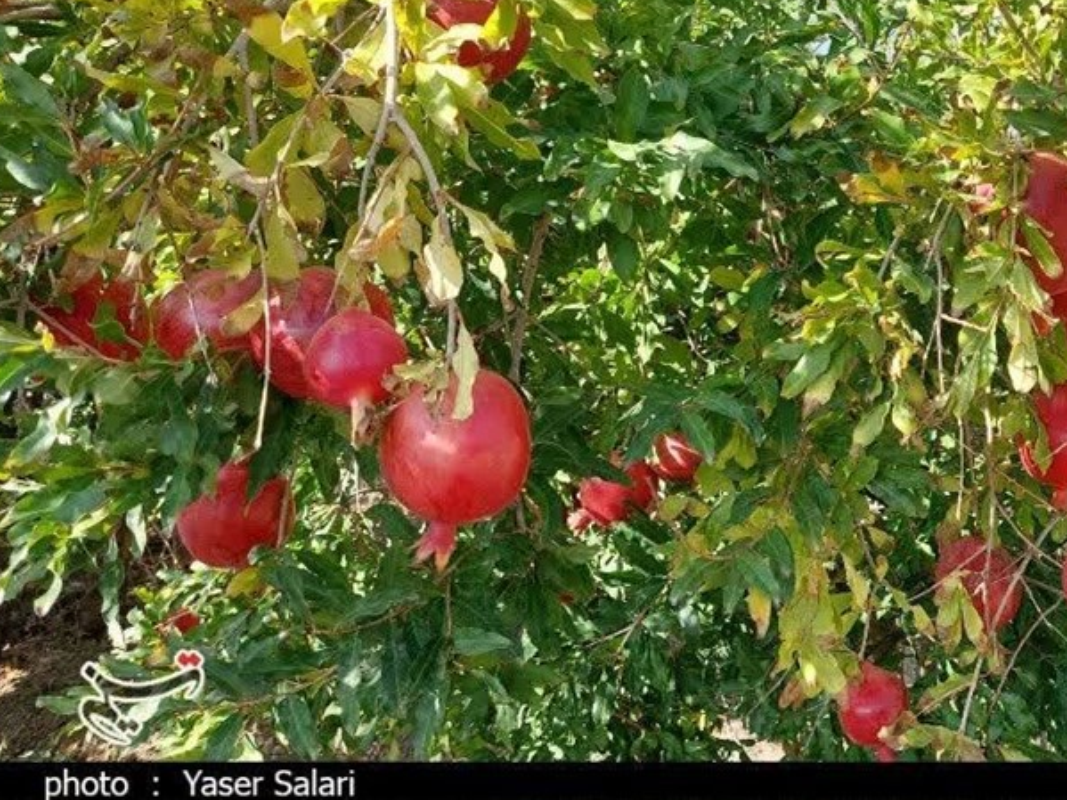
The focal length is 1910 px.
I want to know how far the ripe pomegranate at <456, 458> is from the camera. It's roughly 39.1 inches from the lens.
Guess how far the spot at pixel <129, 432> is from the lens. About 45.2 inches from the camera.
The spot at pixel <989, 198> is less than 34 inches from camera, true? no
how far the spot at pixel <989, 198> from the ripe pomegranate at <456, 458> ~18.0 inches
Need depth of the spot at pixel <196, 426> from the camera. Its depth is about 45.1 inches.
